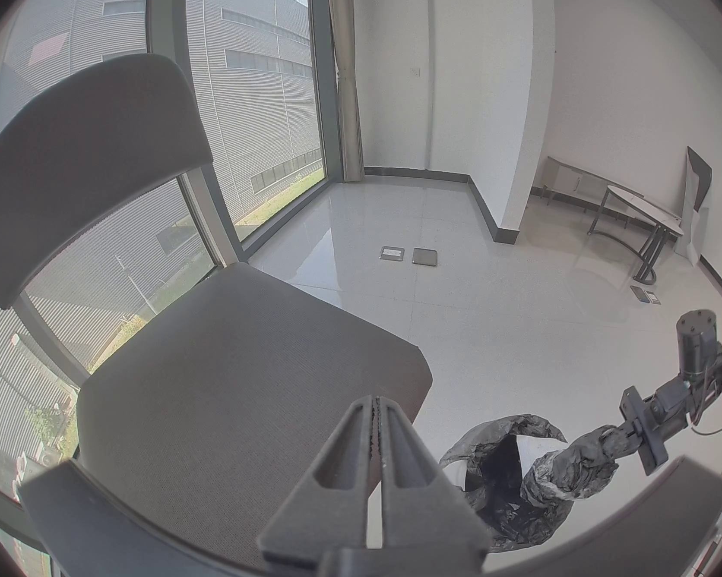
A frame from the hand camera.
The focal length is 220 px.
Not the pixel distance, the real one: how far is the surface at x=330, y=181 from the surface at x=350, y=159?
~293 mm
How far away from the viewer does the surface at x=350, y=159 sit?
~1924 mm
how far between the surface at x=308, y=152 and the surface at x=474, y=358
~1923 mm
Along the viewing direction, how far away is the surface at x=330, y=181?
~2019 mm
distance from camera to the surface at x=307, y=437?
~158 mm
